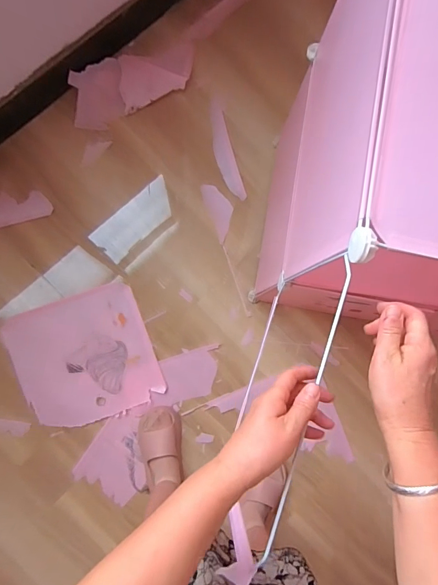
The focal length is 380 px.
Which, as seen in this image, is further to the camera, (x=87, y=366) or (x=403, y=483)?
(x=87, y=366)

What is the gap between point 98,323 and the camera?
1.062m

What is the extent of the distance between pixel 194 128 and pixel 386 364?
1016mm

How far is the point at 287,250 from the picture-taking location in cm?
71.5

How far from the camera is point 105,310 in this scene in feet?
3.506

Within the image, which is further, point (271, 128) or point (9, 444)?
point (271, 128)

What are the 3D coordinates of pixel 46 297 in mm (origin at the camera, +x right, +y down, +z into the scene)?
(-504, 19, 1142)

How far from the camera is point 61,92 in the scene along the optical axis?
3.600 feet

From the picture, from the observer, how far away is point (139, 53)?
1142mm

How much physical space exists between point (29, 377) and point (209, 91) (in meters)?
0.958

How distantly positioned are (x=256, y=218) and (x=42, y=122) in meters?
0.652

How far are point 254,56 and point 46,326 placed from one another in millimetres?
990

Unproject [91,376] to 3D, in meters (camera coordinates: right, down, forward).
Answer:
(-0.345, 0.232, 1.038)

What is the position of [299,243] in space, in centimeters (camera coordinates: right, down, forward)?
(15.4, -9.0, 70.7)

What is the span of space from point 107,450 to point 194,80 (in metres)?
1.091

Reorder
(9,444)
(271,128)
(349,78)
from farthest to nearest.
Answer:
(271,128)
(9,444)
(349,78)

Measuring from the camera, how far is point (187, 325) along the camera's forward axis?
1.066 m

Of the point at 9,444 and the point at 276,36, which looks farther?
the point at 276,36

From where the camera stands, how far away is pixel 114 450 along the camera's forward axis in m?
1.026

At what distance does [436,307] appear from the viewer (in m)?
0.771

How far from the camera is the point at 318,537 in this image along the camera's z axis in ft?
3.352

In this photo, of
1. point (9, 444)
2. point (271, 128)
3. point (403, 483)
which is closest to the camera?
point (403, 483)

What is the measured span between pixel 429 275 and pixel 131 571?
778 mm
